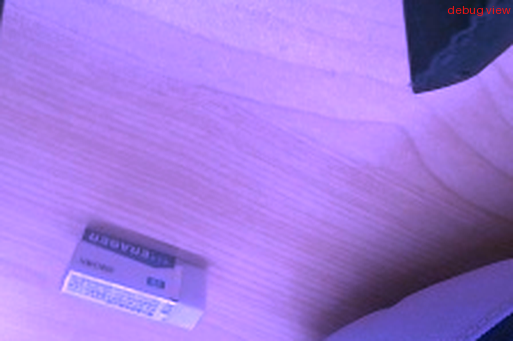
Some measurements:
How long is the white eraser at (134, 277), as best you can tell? 0.043 m
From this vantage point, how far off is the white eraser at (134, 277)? 0.151 m
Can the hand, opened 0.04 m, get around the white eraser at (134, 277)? yep
